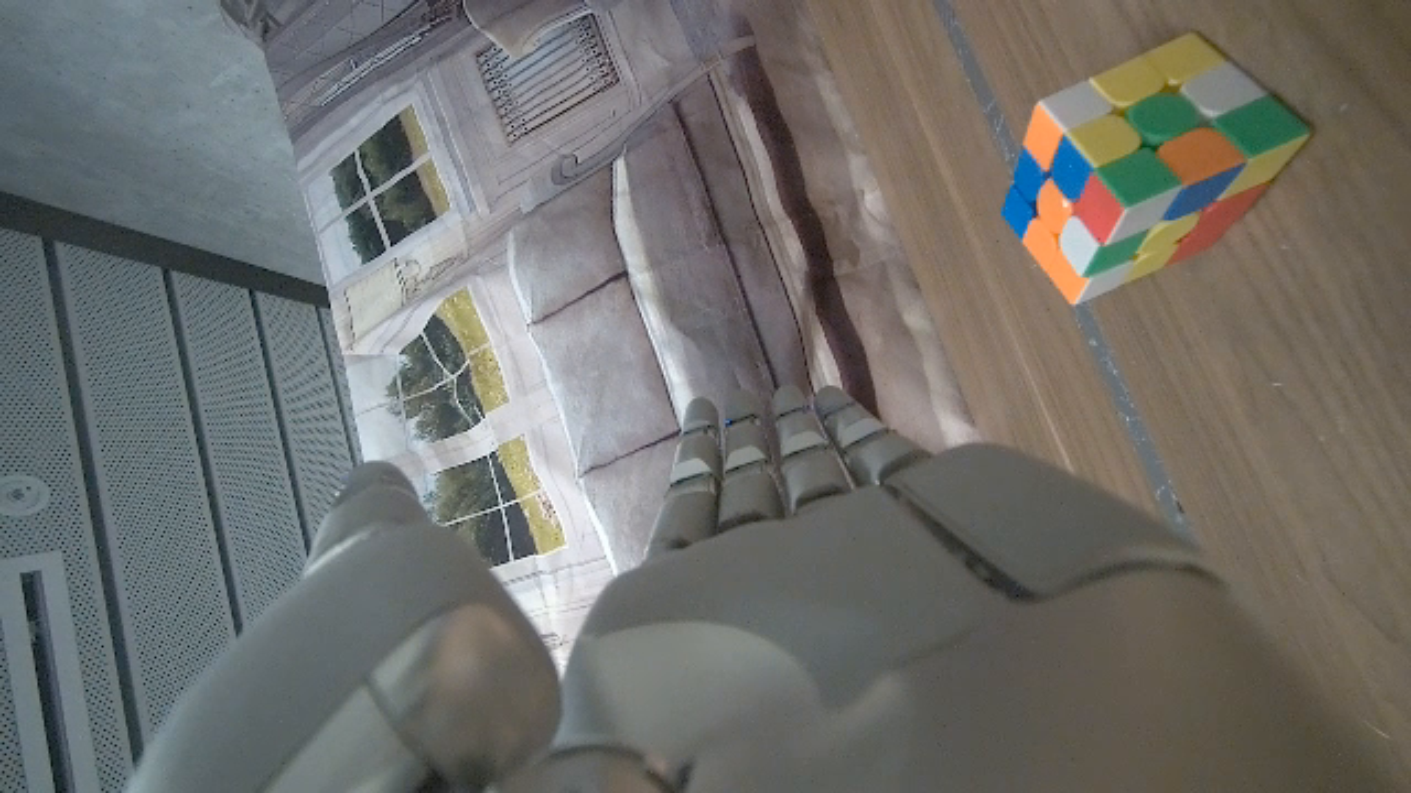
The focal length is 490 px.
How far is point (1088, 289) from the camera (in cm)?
19.8
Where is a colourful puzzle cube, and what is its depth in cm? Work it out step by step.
Location: (1162, 142)
Endpoints: (1110, 71), (1193, 254)
Apparent span = sqrt((1193 - 1110)**2 + (254 - 71)**2) = 201 px
Physical span ~ 7.2 cm
Depth = focal length * physical span / apparent span = 490 * 7.2 / 201 = 17.6 cm
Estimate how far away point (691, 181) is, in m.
0.577
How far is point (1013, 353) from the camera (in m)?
0.397
